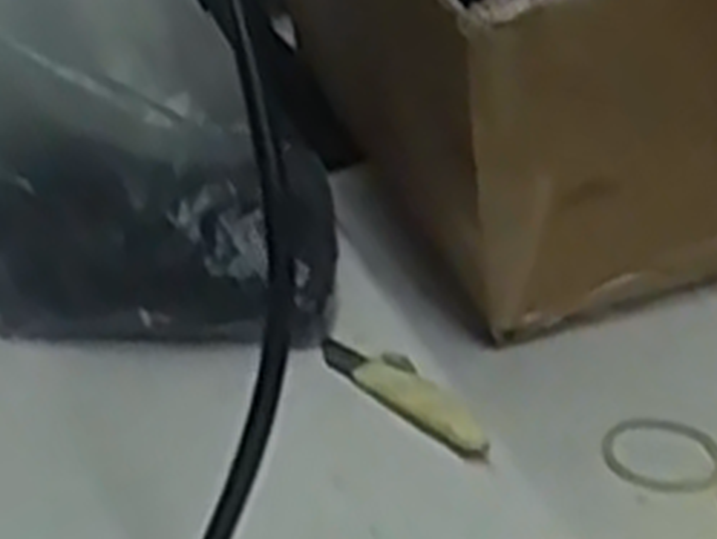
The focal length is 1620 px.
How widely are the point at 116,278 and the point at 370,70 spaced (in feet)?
0.36

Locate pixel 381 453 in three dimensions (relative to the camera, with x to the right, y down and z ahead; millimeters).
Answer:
(6, 49, 432)

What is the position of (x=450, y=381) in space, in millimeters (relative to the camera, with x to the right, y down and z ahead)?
(26, 31, 453)

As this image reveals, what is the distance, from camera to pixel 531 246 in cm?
44.3

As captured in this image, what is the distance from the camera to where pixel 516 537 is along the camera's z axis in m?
0.39

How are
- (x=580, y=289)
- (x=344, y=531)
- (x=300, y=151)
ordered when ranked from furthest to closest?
(x=300, y=151) > (x=580, y=289) > (x=344, y=531)

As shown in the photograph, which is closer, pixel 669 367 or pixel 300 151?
pixel 669 367

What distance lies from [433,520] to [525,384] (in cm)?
5.7

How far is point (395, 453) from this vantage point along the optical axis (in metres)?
0.43

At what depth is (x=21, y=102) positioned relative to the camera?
455mm

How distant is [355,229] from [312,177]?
0.072 feet

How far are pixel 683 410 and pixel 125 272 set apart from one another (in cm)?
17.1

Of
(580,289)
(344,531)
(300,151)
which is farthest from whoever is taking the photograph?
(300,151)

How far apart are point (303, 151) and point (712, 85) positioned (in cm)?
15.1

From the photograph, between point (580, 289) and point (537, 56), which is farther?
point (580, 289)

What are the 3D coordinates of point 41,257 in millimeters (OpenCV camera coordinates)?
(-95, -4, 497)

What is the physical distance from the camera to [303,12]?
1.986 feet

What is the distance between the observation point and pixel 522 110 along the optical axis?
0.42 metres

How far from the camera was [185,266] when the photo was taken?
47.4cm

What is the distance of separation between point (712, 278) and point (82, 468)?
0.19 metres

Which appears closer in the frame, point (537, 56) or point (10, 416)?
point (537, 56)

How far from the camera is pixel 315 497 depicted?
42.4 centimetres

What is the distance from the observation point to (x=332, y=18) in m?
0.57
